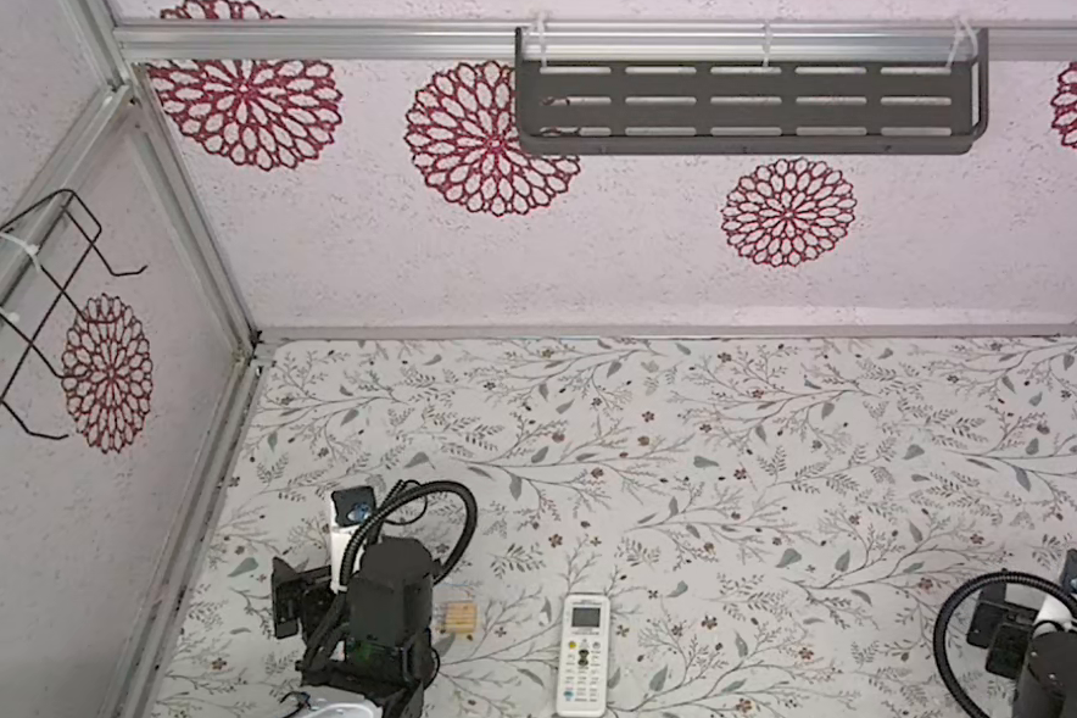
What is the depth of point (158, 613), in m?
1.003
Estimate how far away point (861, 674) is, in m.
0.930
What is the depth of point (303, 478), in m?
1.082
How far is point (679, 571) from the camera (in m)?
1.004
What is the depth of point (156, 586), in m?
1.044
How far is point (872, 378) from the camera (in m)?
1.194
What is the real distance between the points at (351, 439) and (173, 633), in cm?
29.3
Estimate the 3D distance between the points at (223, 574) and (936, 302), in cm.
97.7
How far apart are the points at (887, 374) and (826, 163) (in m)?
0.288
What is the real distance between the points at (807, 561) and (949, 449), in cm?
25.1
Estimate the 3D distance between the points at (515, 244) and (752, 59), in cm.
38.7
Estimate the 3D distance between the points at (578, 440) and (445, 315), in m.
0.290
